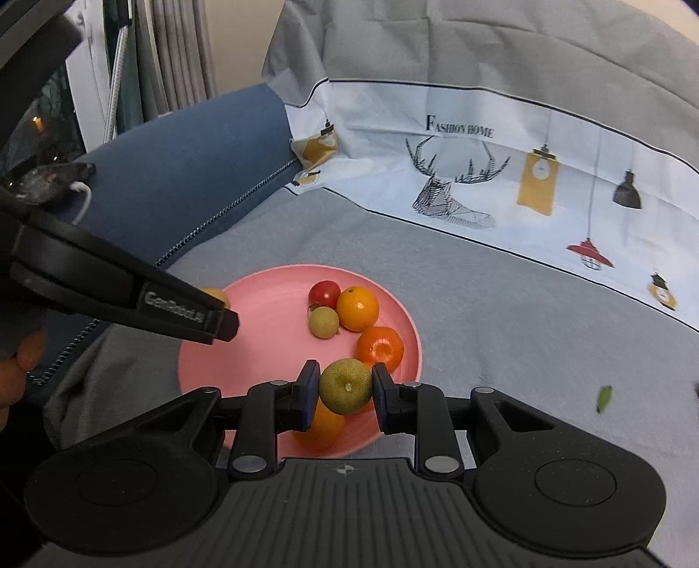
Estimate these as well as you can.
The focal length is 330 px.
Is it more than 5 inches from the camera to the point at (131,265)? No
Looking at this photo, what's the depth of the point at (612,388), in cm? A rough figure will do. Its depth is about 23 centimeters.
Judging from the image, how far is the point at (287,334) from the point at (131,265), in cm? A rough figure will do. Straight line: 22 centimeters.
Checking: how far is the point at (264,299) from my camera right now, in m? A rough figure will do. Looks like 0.32 meters.
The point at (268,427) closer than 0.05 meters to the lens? No
